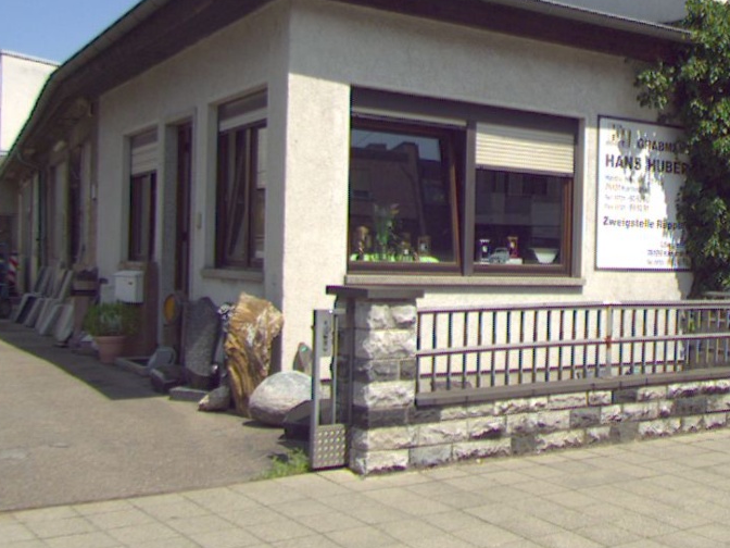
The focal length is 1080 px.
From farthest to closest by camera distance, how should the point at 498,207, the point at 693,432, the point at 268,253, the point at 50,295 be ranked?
the point at 50,295 > the point at 498,207 > the point at 268,253 > the point at 693,432

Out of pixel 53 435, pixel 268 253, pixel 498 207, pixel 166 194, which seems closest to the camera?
pixel 53 435

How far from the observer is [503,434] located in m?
7.36

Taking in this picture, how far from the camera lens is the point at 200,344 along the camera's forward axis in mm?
9450

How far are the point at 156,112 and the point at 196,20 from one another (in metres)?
2.46

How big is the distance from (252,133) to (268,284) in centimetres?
153

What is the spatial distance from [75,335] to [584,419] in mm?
7810

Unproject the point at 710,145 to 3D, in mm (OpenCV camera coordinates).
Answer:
(3569, -1286, 10772)

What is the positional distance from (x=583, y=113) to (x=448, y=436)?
14.5ft

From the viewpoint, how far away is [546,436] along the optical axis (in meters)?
7.60

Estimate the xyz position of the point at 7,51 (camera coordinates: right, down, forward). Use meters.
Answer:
(-11.76, -7.13, 37.91)

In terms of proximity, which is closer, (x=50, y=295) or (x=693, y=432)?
(x=693, y=432)

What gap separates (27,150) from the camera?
79.0 ft

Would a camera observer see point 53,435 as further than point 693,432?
No

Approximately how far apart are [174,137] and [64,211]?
312 inches

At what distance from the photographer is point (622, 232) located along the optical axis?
10.7m

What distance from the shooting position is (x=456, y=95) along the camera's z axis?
9568 millimetres

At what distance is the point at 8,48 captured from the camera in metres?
37.9

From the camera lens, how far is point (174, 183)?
11932mm

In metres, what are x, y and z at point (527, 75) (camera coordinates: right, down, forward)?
(1.52, -1.78, 9.96)

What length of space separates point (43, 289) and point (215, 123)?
10.9 meters

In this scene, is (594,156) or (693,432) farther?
(594,156)

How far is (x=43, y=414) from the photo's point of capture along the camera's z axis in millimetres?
8486
